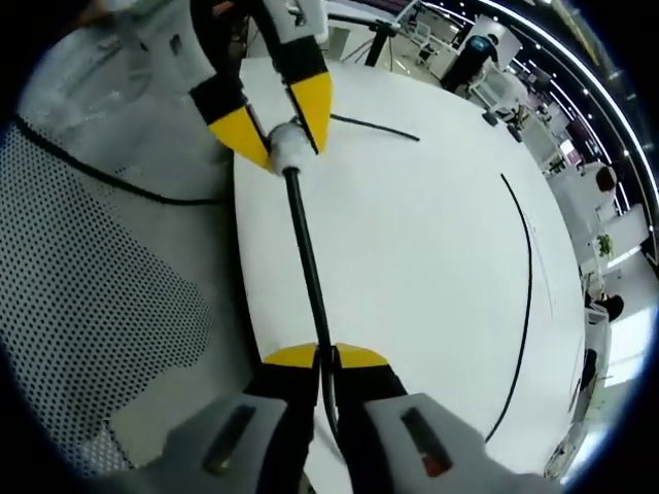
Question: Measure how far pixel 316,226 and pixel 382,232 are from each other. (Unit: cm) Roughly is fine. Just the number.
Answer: 7

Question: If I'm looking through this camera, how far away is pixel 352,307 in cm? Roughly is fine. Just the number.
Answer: 19

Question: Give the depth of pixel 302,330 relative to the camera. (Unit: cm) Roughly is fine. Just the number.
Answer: 17

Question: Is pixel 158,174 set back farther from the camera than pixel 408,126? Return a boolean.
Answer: false

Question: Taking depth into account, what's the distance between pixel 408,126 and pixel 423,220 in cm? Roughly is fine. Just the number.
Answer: 20

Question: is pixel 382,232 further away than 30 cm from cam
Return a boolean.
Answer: false

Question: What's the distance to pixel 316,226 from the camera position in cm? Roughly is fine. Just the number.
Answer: 21

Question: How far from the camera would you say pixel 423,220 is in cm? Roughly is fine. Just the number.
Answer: 25

